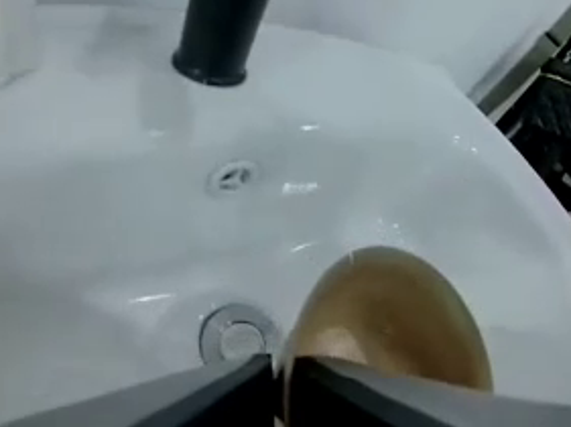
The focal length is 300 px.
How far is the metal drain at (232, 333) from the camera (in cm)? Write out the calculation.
Physical span ≈ 6.0 cm
Endpoints: (200, 333), (277, 333)
Apparent span = 277 - 200 = 77 px
Depth = focal length * physical span / apparent span = 300 * 6.0 / 77 = 23.4 cm
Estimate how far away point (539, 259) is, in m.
0.235
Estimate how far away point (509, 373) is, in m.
0.204
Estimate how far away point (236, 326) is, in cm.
22.6
